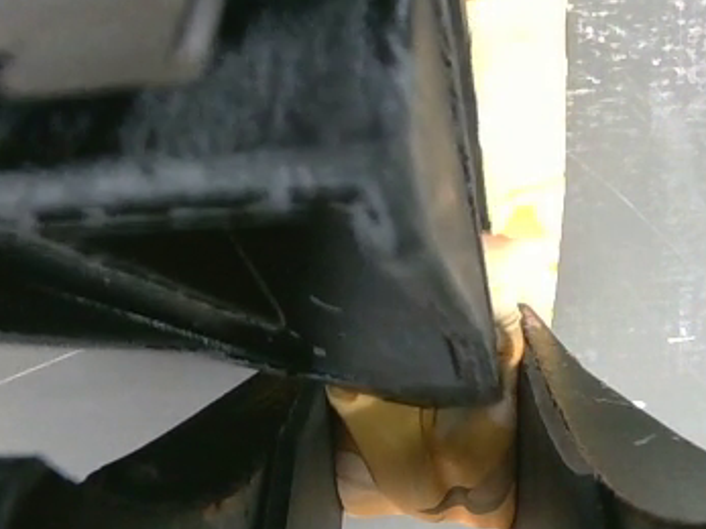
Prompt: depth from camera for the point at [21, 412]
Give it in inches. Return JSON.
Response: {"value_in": 6.3}

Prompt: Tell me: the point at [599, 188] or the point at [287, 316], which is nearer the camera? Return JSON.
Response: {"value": "point at [287, 316]"}

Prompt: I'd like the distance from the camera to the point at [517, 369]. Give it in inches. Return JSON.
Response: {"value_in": 5.1}

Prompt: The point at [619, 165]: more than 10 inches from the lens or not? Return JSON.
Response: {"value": false}

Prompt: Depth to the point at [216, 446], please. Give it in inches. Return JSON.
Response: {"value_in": 3.4}

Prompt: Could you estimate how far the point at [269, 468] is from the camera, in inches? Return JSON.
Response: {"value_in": 3.2}

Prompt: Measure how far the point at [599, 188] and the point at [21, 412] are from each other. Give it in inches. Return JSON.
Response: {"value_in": 4.7}

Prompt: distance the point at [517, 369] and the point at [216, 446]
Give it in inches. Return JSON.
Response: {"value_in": 2.3}

